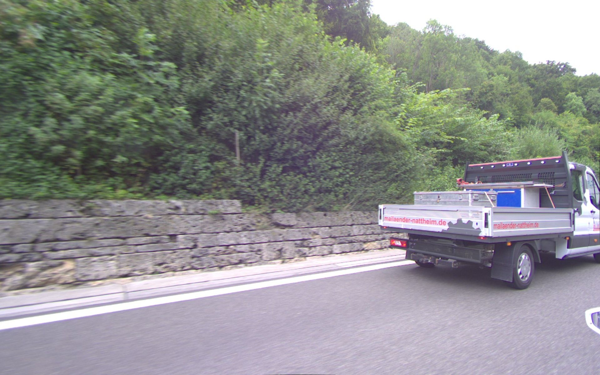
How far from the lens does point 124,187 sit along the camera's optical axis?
5740 mm

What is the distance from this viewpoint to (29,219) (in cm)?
481

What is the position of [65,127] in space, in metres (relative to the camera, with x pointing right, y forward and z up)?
(-4.03, 5.24, 1.01)

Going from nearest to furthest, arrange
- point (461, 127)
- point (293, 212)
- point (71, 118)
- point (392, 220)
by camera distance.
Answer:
point (392, 220), point (71, 118), point (293, 212), point (461, 127)

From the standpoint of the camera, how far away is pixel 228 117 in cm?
719

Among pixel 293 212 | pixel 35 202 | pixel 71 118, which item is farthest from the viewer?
pixel 293 212

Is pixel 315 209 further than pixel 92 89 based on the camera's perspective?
Yes

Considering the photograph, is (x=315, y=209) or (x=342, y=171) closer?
(x=315, y=209)

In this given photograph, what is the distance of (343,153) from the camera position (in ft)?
27.9

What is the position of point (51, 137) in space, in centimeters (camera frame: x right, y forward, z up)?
(-439, 539, 88)

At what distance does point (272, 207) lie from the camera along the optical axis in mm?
7490

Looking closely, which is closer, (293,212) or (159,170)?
(159,170)

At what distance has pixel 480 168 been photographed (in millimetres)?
6136

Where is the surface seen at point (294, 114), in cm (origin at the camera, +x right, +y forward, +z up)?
(-20, 782, 183)

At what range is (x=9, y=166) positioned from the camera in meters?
4.99

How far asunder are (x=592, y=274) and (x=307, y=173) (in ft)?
19.7

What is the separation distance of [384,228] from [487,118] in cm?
1828

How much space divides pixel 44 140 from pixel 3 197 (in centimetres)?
109

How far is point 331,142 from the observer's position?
8453mm

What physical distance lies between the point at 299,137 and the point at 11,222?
5697 mm

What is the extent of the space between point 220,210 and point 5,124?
12.3ft

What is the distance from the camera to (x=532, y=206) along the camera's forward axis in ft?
17.2

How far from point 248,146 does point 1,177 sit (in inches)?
171
